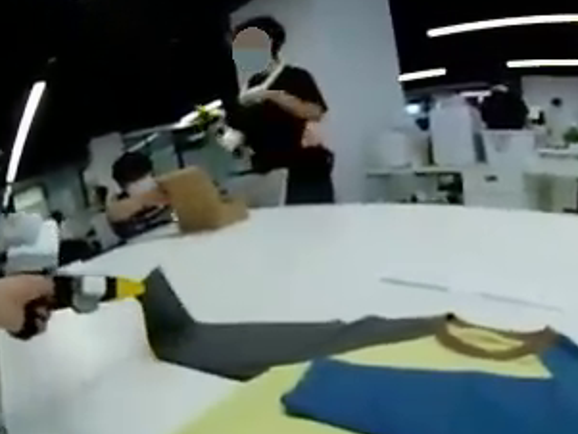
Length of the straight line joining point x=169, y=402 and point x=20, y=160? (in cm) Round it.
~504 cm
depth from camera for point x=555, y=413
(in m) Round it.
~0.24 m
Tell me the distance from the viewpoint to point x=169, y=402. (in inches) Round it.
~15 in
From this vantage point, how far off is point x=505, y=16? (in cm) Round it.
~409 cm
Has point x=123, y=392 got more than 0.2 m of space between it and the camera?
yep
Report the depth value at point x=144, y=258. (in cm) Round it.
~126 cm
